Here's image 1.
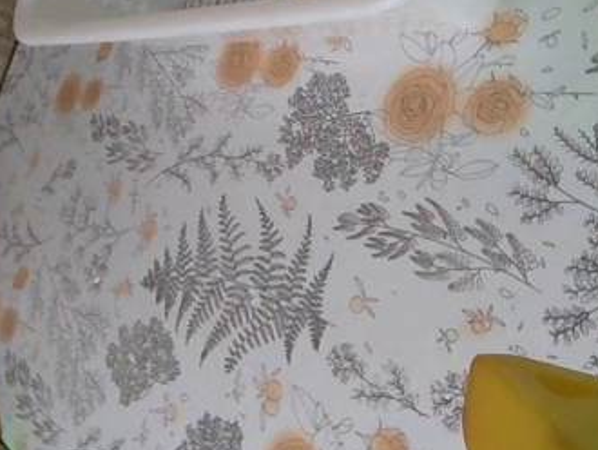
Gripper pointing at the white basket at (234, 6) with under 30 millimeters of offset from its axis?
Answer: Yes.
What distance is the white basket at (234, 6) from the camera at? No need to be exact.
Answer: 314 millimeters.
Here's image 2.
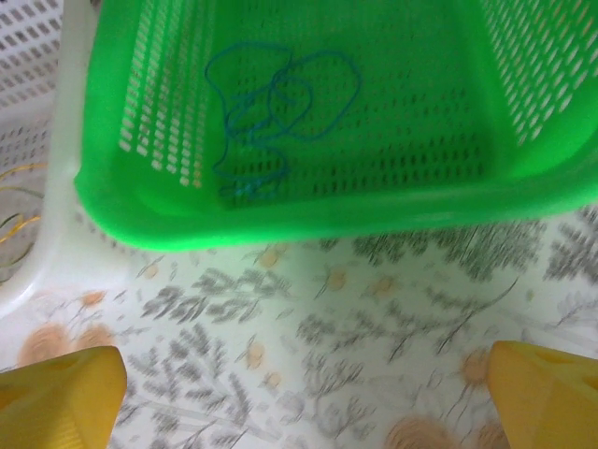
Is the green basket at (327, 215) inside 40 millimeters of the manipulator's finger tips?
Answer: No.
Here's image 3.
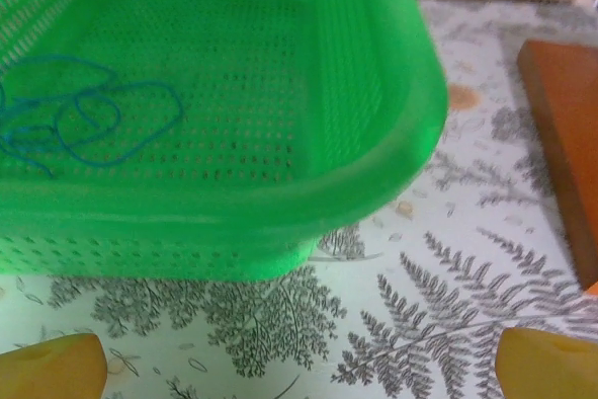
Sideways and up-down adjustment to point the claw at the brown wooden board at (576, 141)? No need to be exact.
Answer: 167 millimeters right; 6 millimeters up.
